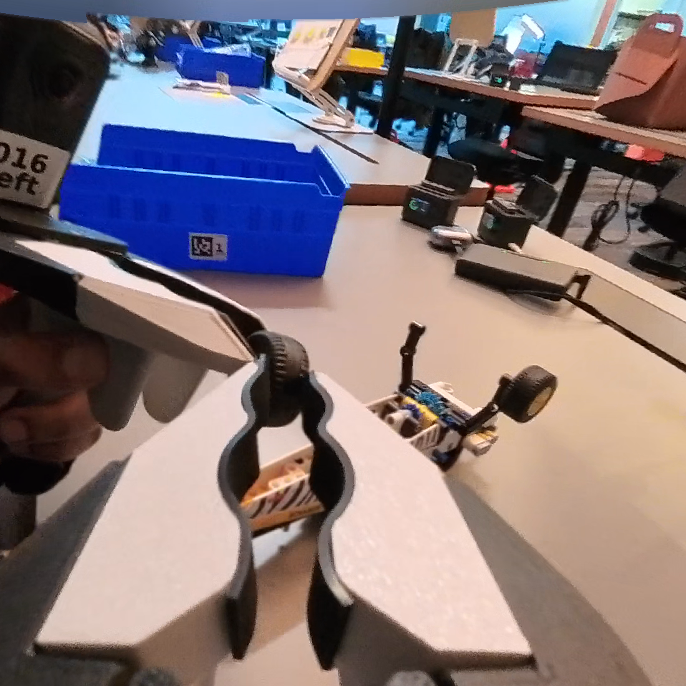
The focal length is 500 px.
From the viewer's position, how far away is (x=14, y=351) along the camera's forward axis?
0.576ft

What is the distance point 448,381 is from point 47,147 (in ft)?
1.114

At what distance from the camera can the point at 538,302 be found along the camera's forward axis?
63.9 cm

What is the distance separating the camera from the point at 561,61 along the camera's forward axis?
322.5cm

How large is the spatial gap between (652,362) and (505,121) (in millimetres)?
2341

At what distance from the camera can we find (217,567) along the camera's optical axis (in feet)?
0.225

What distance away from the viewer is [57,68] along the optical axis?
0.686 ft

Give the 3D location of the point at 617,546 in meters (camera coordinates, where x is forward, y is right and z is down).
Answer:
(0.314, 0.166, 0.128)

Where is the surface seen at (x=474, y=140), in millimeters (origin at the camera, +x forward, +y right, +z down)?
(3304, 750, -1153)

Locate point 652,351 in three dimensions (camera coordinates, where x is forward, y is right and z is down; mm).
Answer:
(582, 324, 17)

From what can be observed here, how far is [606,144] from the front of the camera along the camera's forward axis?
2.271 metres

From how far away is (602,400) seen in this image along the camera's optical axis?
46.4 cm

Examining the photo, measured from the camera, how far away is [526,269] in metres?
0.641

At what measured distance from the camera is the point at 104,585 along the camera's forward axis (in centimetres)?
6.4
